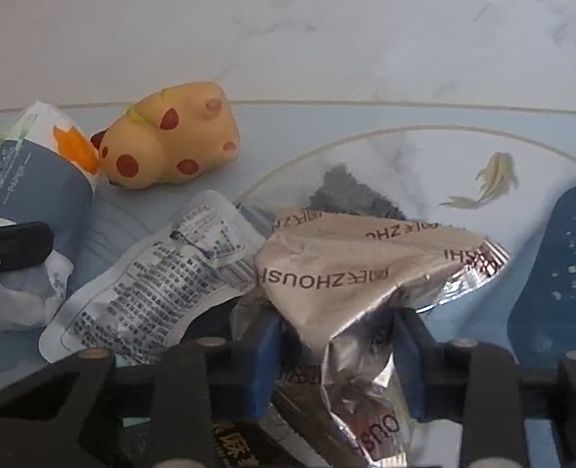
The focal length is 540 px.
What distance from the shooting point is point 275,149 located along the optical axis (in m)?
0.294

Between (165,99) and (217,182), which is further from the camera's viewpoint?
(217,182)

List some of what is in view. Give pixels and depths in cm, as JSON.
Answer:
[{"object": "crumpled silver foil wrapper", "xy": [352, 270], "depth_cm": 14.1}]

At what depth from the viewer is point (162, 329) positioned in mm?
214

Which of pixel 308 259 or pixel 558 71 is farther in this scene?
pixel 558 71

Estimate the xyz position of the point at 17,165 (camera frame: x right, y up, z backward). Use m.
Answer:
(-0.128, 0.030, -0.228)

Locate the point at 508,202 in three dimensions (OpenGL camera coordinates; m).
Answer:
(0.108, 0.015, -0.249)

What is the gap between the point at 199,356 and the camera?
3.66 inches

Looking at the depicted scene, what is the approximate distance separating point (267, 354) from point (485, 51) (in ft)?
0.985

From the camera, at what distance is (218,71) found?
0.352 m

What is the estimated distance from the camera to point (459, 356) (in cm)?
9.5

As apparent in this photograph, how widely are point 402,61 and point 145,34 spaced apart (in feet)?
0.683

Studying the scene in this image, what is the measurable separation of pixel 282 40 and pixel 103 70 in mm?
137

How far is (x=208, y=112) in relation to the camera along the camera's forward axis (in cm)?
25.3

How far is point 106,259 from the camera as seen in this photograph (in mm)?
258

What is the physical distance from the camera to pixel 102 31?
419 millimetres

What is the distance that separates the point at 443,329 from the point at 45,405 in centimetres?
16.9

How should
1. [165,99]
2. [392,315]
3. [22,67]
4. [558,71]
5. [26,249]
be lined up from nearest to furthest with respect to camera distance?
[392,315], [26,249], [165,99], [558,71], [22,67]
